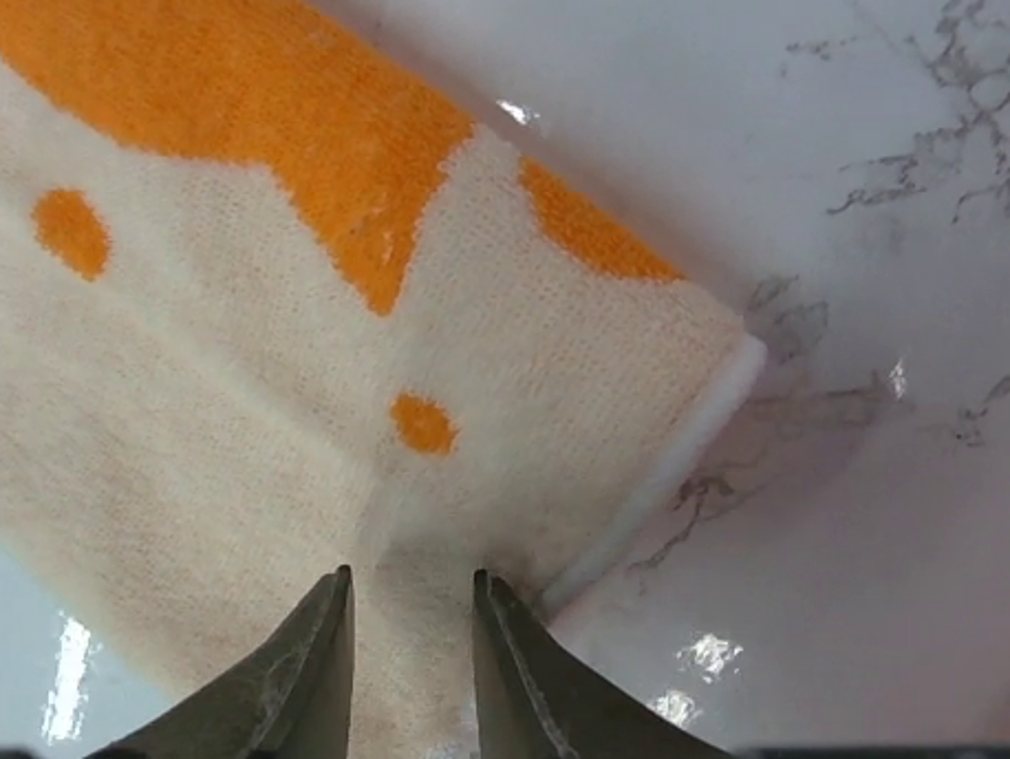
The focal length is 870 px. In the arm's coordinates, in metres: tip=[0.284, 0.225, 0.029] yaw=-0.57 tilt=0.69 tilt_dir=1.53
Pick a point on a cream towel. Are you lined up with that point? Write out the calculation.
Cream towel: at (232, 321)
Going straight down, the gripper lands at: (431, 576)
Offset right in the picture: about -0.036 m
Offset up in the picture: about 0.046 m
Picture right, in the arm's axes = (cos(yaw), sin(yaw)) = (cos(-0.57), sin(-0.57)) = (0.842, -0.540)
Picture up, in the arm's axes = (-sin(yaw), cos(yaw)) = (0.540, 0.842)
Move = offset right * picture right + offset up * picture up = -0.036 * (0.842, -0.540) + 0.046 * (0.540, 0.842) = (-0.005, 0.058) m
New position = tip + move = (0.284, 0.225) + (-0.005, 0.058) = (0.279, 0.283) m
Length of the move = sqrt((-0.005)^2 + 0.058^2) = 0.058 m
Lined up (within 0.02 m)? 0.058 >= 0.02, so no
